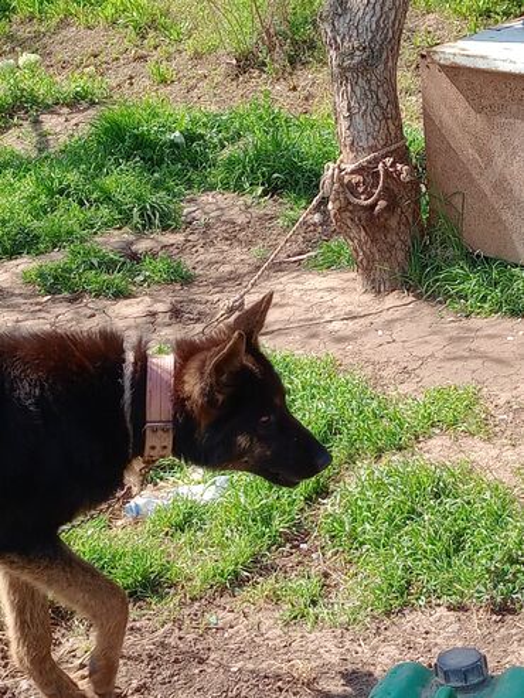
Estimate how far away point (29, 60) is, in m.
12.45
